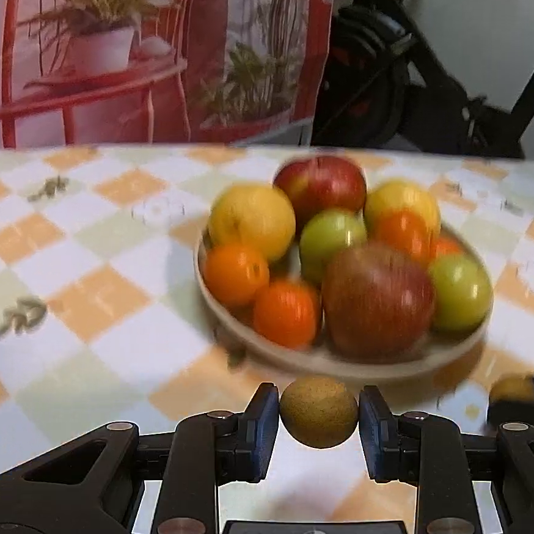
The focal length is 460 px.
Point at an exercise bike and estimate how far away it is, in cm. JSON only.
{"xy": [371, 101], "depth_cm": 131.0}
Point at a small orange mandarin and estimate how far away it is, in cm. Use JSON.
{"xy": [234, 269], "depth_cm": 25.0}
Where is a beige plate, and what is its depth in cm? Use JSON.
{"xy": [435, 352], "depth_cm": 25.8}
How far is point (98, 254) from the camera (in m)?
0.304
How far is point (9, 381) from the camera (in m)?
0.211
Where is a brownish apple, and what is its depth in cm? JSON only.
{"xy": [377, 294], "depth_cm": 22.5}
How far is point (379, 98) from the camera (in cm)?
129.2
